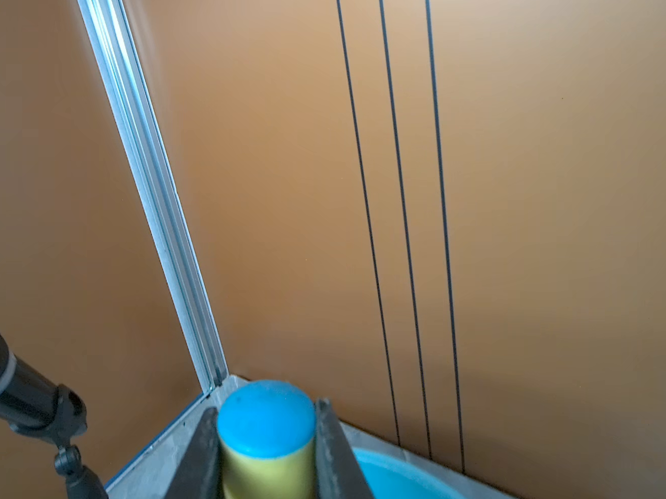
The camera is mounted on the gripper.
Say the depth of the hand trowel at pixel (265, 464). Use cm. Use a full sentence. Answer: From the viewpoint of this photo, the hand trowel at pixel (265, 464) is 7.1 cm away.
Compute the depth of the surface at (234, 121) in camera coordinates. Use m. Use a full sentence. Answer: Measured from the camera, the surface at (234, 121) is 0.400 m away.
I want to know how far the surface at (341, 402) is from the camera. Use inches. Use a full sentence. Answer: Relative to the camera, the surface at (341, 402) sits at a depth of 19.5 in.
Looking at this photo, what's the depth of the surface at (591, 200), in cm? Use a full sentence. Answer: The surface at (591, 200) appears at a camera distance of 28.1 cm.
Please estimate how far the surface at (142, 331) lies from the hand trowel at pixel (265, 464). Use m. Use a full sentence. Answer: A straight line from the surface at (142, 331) to the hand trowel at pixel (265, 464) would be 0.526 m long.
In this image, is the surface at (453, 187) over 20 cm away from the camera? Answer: yes
